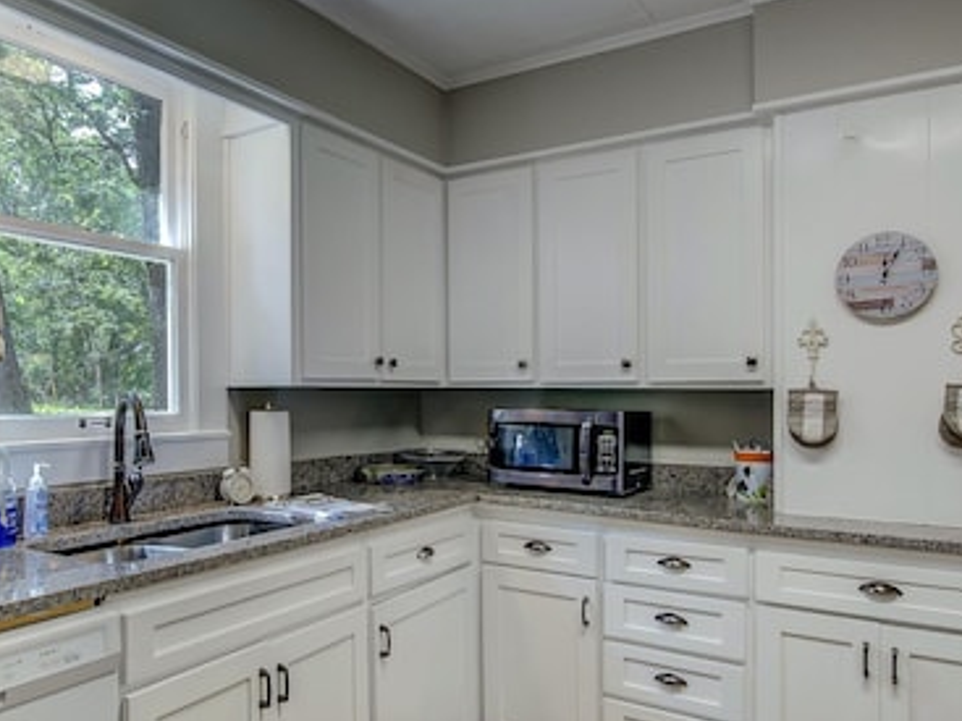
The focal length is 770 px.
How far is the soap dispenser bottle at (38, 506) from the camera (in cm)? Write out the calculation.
Edges: (38, 462), (35, 540)
Physical size ≈ 20.1 cm
Size in pixels = sqrt((38 - 35)^2 + (540 - 462)^2) = 78 px
Depth = focal length * physical size / size in pixels = 770 * 20.1 / 78 = 198.4 cm
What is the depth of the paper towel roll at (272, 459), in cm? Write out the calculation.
Edges: (269, 408), (269, 499)
Physical size ≈ 32.3 cm
Size in pixels = 499 - 408 = 91 px
Depth = focal length * physical size / size in pixels = 770 * 32.3 / 91 = 273.3 cm
